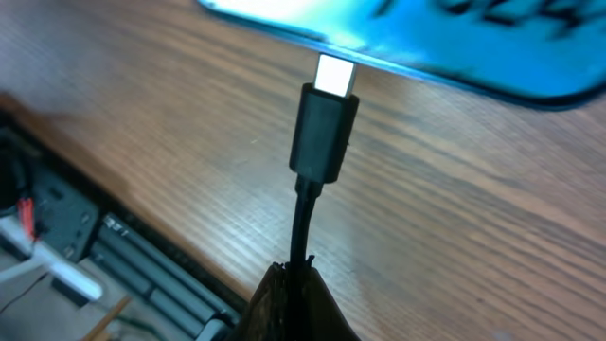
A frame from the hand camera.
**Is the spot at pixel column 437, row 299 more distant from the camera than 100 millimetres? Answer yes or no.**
Yes.

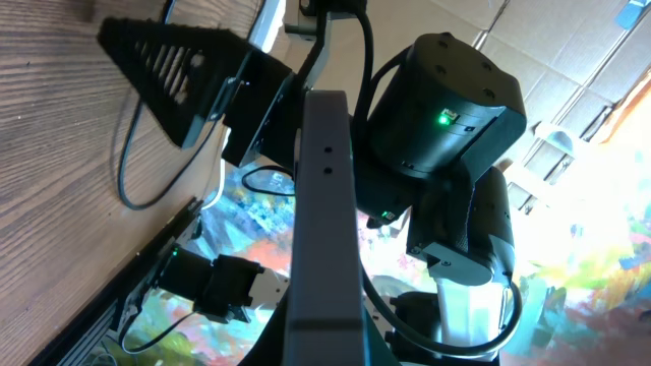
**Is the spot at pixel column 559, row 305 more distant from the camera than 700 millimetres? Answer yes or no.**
Yes.

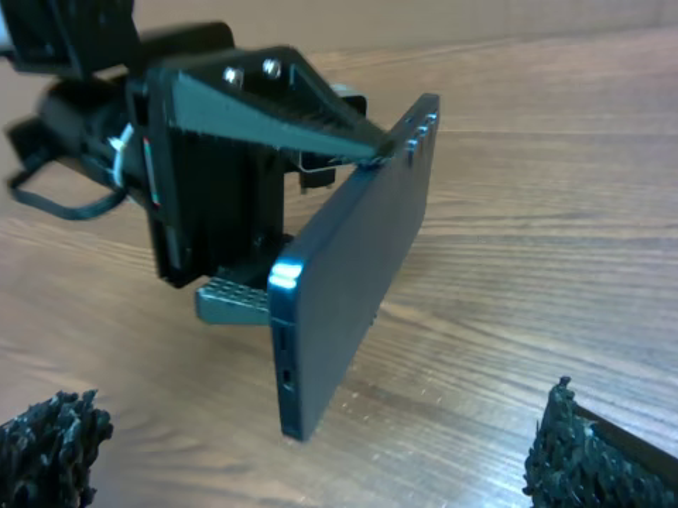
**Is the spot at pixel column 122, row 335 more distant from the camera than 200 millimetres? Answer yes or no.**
Yes.

